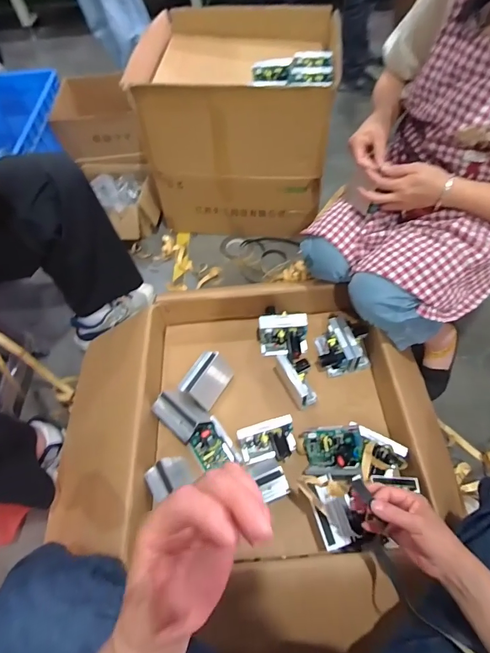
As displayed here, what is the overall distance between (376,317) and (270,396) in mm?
301

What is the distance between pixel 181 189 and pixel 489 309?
3.370ft

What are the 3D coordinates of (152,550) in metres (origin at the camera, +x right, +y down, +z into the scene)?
(-0.056, 0.135, 0.224)

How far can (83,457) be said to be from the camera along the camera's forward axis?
2.465 feet

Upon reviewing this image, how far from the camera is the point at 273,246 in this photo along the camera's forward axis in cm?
133.4

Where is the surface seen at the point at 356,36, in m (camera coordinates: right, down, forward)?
(0.519, -1.348, 1.721)

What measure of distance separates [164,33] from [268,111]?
1.897 feet

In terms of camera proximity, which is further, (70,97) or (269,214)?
(70,97)

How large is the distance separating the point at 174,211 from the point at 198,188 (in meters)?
0.138

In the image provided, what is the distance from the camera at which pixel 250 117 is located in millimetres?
1032

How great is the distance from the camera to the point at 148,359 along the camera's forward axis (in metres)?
0.831

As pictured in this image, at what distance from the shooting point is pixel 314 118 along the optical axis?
1.007m

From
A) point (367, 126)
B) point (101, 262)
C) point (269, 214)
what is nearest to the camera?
point (367, 126)

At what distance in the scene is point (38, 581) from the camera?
1.444 ft

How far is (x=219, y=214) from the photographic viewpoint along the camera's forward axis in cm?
130.0

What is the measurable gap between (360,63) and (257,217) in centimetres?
111.5

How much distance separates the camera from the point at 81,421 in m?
0.813

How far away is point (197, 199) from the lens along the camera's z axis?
4.133 ft

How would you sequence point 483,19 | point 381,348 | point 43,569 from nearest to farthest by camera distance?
point 43,569, point 483,19, point 381,348

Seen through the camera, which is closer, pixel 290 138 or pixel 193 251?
pixel 290 138

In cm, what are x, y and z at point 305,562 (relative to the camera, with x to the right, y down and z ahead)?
(10.2, 39.4, 61.9)

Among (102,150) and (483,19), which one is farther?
(102,150)

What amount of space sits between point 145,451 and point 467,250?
2.384ft
